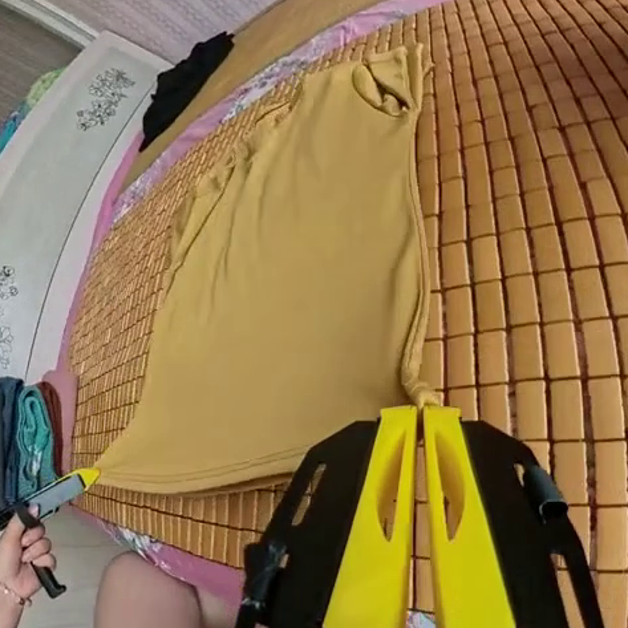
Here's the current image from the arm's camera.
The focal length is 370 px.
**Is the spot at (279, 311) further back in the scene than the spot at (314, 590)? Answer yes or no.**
Yes.

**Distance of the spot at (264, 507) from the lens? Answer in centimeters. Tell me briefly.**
The camera is 29.9 centimetres from the spot at (264, 507).

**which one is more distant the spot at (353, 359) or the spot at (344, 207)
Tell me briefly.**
My answer is the spot at (344, 207).

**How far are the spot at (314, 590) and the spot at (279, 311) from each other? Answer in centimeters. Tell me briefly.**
Approximately 31.4 centimetres.

